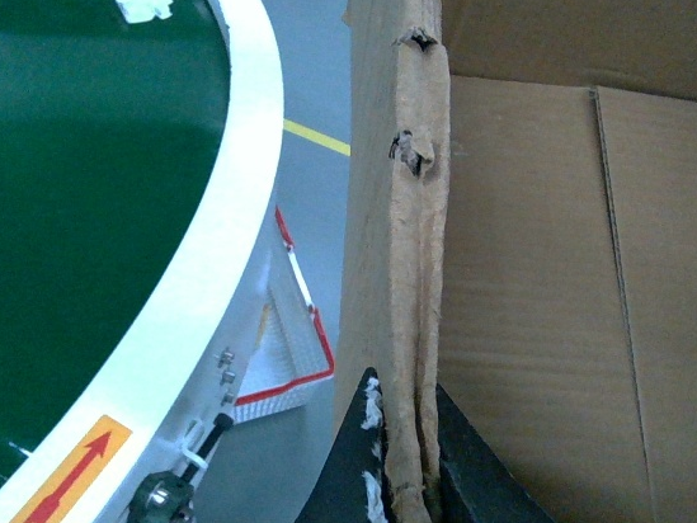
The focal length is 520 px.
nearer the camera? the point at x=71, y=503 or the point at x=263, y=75 the point at x=71, y=503
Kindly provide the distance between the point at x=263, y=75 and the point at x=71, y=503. 0.489 meters
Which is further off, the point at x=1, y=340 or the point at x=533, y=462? the point at x=1, y=340
